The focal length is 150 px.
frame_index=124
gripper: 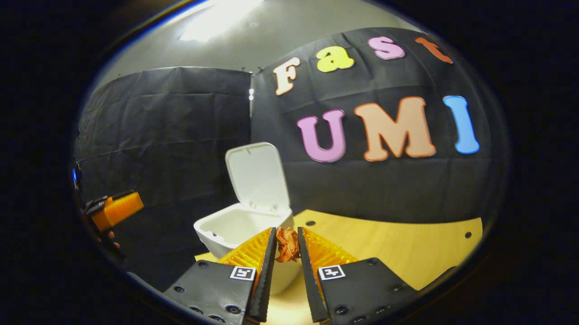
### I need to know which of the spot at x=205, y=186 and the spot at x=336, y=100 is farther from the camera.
The farther one is the spot at x=205, y=186.

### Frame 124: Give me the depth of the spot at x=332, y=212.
Depth: 92.8 centimetres.

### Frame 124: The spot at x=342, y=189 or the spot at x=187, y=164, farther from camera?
That's the spot at x=187, y=164.

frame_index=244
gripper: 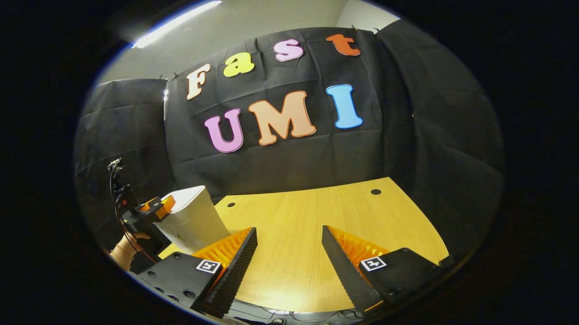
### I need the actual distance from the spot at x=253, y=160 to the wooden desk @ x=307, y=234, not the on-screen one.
67.7 centimetres or so.

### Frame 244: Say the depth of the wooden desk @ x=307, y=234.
Roughly 55.6 centimetres.

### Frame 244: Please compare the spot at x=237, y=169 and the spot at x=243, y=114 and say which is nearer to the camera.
The spot at x=243, y=114, I think.

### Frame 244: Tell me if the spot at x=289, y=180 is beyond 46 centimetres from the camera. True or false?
True

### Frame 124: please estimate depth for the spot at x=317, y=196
97.9 centimetres or so.

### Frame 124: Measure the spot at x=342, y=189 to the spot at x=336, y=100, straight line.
Around 61.6 centimetres, point to point.

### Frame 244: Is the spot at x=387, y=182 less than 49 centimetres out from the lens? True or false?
False

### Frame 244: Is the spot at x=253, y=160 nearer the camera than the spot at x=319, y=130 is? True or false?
False

